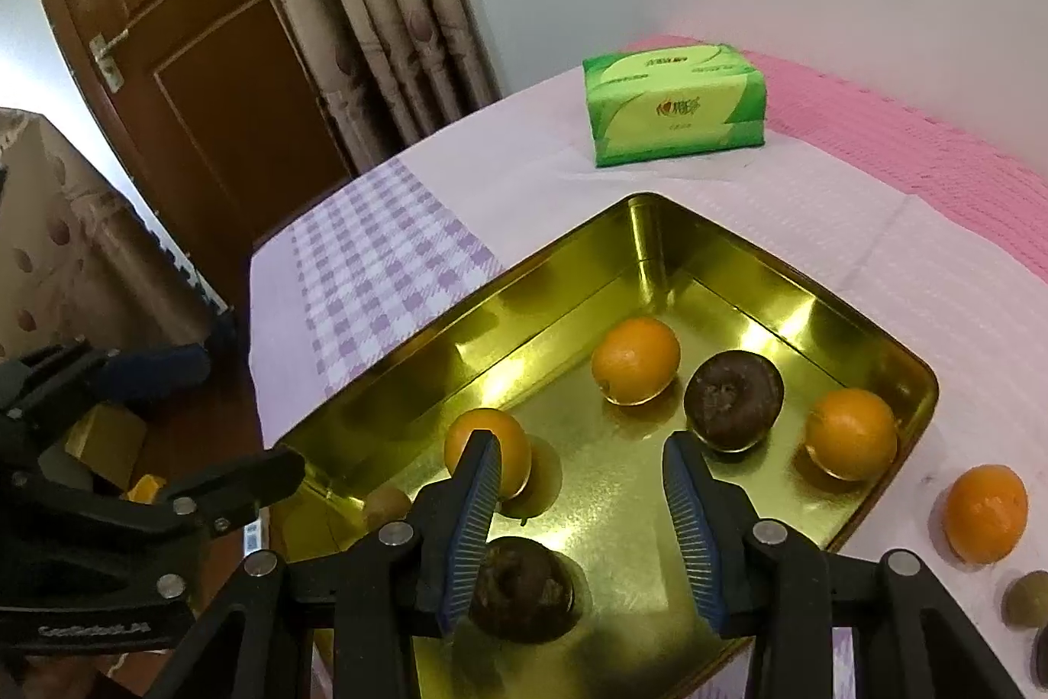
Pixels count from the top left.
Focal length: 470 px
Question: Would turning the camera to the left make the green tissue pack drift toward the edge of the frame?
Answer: yes

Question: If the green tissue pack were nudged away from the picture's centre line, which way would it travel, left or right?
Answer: right

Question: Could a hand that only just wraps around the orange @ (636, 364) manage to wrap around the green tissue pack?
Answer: no

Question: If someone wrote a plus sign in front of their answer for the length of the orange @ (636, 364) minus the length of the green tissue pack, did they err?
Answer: yes

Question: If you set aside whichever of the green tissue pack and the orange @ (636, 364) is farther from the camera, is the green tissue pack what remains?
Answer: no

